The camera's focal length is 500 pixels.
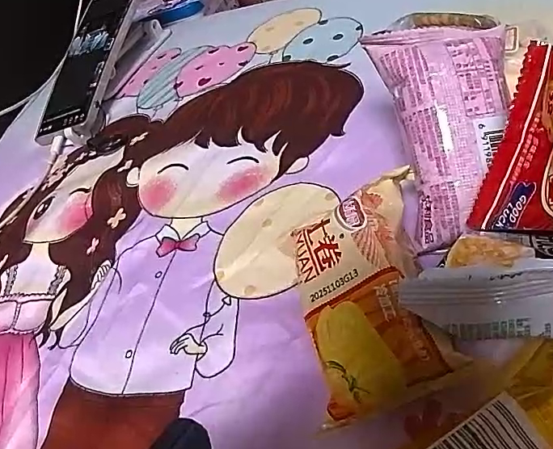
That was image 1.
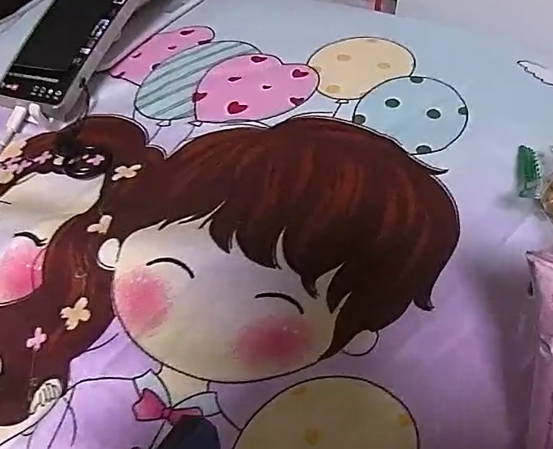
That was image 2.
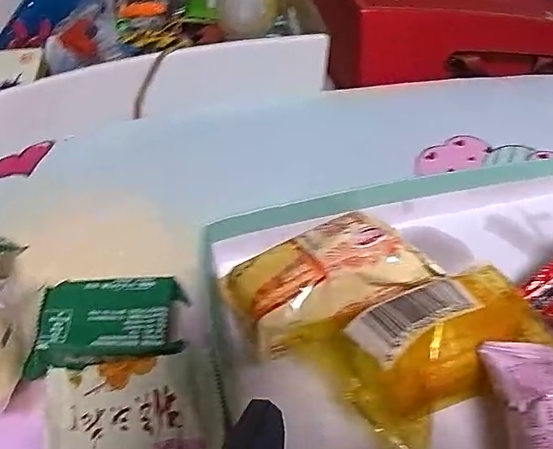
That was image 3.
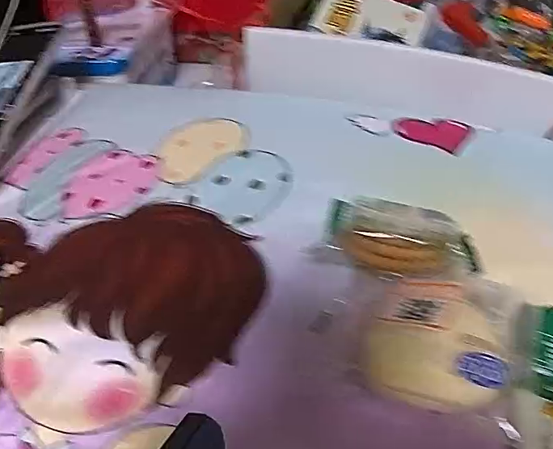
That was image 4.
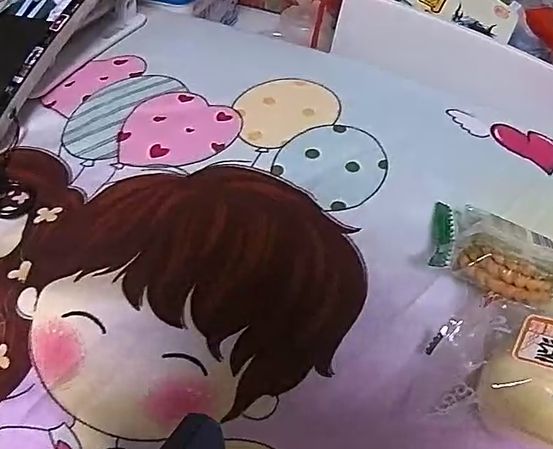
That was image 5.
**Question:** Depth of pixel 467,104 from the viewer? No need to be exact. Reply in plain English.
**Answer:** 314 millimeters or so.

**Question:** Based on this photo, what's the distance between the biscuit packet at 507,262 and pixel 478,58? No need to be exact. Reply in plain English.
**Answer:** That's roughly 178 millimeters.

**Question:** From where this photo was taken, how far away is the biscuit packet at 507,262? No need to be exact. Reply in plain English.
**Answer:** Looks like 195 millimeters.

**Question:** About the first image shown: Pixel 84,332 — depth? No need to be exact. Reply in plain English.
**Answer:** 253 millimeters.

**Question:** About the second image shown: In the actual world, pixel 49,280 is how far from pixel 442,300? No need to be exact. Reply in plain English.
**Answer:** Close to 164 millimeters.

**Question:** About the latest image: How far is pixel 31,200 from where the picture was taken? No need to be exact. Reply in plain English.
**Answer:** 229 millimeters from the camera.

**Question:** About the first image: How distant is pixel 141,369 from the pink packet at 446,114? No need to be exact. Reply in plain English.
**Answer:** About 175 millimeters, straight-line.

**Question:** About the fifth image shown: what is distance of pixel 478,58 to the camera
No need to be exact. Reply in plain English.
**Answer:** About 308 millimeters.

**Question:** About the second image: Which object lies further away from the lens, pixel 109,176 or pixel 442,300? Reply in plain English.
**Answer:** The more distant is pixel 109,176.

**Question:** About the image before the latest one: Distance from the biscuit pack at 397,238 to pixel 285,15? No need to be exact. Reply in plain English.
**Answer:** About 297 millimeters.

